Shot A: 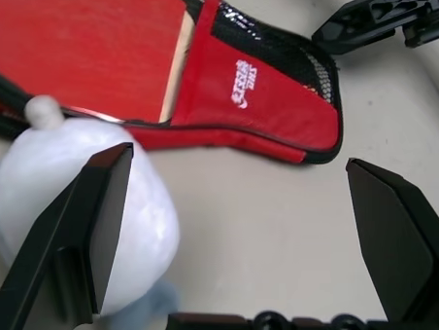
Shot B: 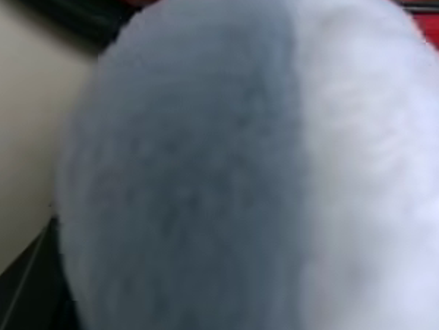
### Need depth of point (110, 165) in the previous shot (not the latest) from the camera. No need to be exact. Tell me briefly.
Around 4 inches.

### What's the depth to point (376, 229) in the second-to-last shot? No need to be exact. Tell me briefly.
About 4 inches.

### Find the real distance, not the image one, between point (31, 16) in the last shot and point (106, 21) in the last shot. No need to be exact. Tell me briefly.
Just about 1 inch.

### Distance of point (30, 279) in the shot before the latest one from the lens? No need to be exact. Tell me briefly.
Roughly 3 inches from the viewpoint.

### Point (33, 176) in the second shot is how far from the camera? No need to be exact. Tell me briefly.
About 6 inches.

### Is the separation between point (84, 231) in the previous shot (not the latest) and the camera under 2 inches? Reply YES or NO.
NO.

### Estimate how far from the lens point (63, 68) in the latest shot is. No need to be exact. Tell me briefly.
6 inches from the camera.

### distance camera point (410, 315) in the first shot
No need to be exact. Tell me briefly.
About 4 inches from the camera.

